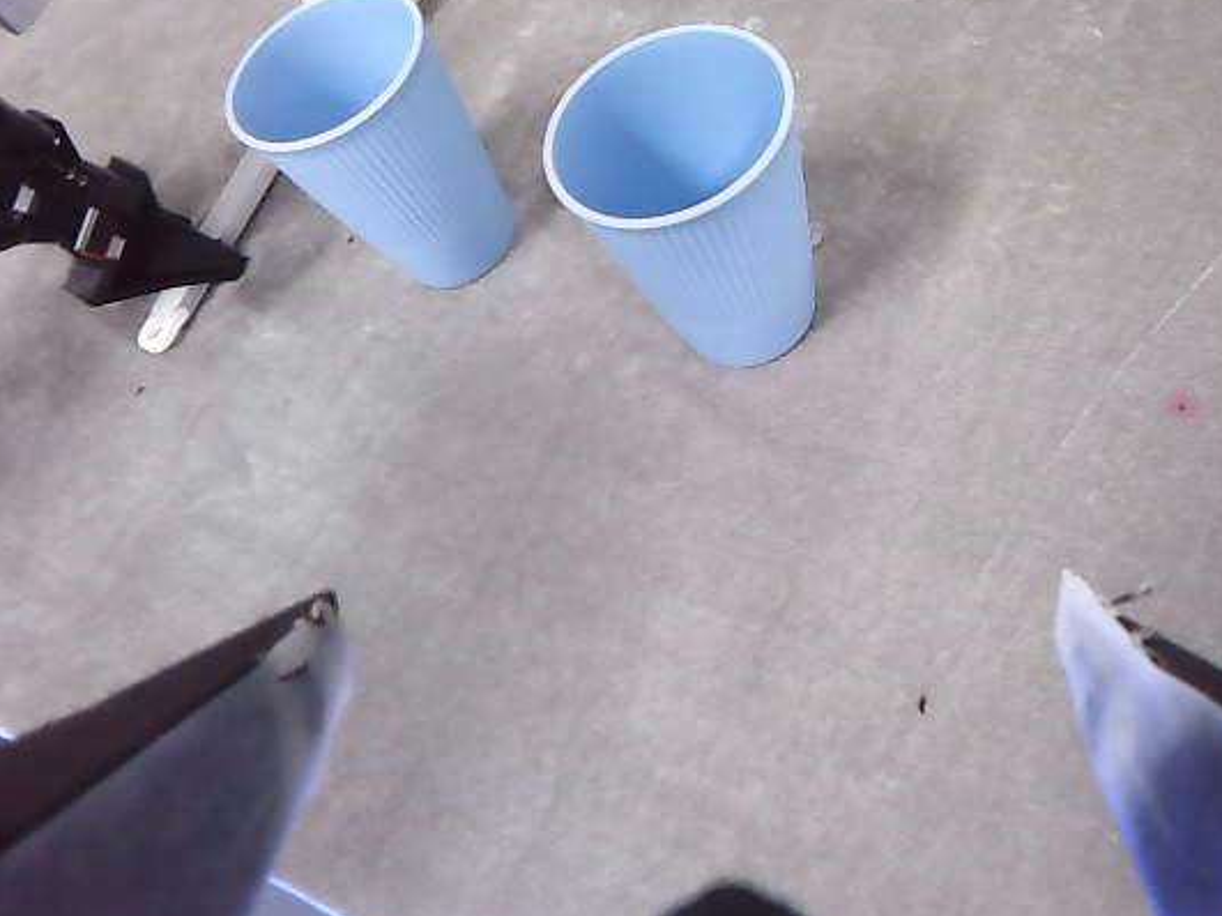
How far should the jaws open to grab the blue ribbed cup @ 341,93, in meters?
0.07 m
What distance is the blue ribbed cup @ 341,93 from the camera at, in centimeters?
That's 43 cm.
